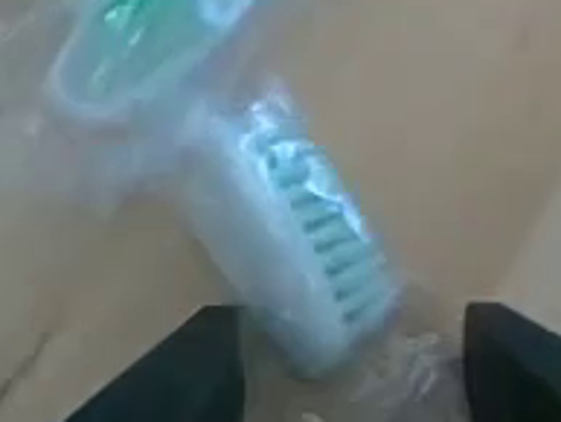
| camera-to-spot at pixel 408,254 distance | 0.117 metres |
| the spot at pixel 164,144 distance from lens | 0.119 metres |
| depth to the wrapped toothbrush near 274,216 | 0.107 metres |
| the spot at pixel 50,196 depth value | 0.116 metres |
| depth at the spot at pixel 434,88 | 0.124 metres |
| the spot at pixel 280,341 range from camera | 0.110 metres |
